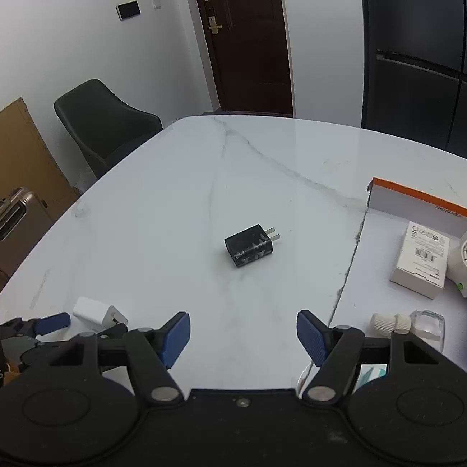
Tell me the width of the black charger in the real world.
Maybe 3.7 centimeters.
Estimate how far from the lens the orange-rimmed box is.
The orange-rimmed box sits about 26.2 centimeters away.
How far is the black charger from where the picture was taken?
Looks like 28.7 centimeters.
